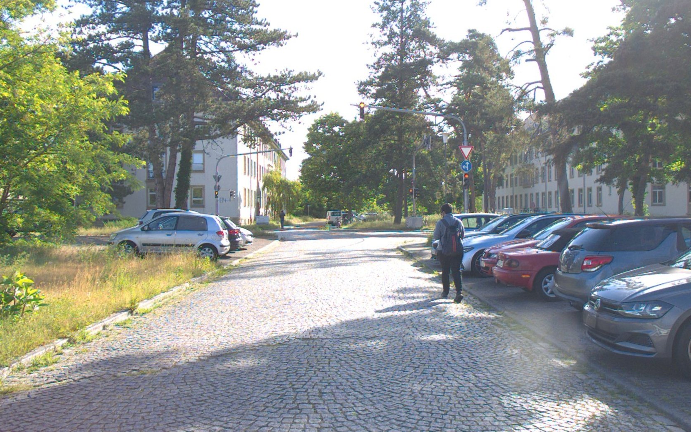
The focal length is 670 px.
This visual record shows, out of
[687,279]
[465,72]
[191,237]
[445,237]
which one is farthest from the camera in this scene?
[465,72]

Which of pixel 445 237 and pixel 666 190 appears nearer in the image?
pixel 445 237

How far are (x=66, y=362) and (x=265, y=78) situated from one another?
129 feet

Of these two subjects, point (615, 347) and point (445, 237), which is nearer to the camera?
point (615, 347)

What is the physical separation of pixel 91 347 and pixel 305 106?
124 ft

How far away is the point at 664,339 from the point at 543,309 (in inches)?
178

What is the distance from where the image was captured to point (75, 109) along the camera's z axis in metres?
18.6

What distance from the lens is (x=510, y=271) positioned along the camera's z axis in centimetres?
1214

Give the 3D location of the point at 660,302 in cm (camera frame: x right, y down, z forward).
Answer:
(313, 82, 665)

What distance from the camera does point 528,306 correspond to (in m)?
11.4

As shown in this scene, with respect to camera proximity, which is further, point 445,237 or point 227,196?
point 227,196

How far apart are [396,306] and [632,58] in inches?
665

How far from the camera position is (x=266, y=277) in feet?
53.6

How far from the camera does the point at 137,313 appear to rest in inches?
434

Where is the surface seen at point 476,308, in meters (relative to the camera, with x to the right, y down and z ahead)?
(2.21, 1.48, 11.31)

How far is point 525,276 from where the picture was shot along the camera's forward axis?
1187 cm

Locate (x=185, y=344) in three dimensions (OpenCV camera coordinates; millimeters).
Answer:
(-1881, 1444, 7934)

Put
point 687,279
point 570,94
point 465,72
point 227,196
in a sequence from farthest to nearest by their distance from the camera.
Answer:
point 227,196, point 465,72, point 570,94, point 687,279

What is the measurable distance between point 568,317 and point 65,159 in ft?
61.9

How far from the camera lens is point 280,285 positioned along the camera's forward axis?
14.1 metres

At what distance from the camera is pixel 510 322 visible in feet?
32.5

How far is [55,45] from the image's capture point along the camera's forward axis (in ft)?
64.5

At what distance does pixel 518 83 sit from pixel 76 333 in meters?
36.1
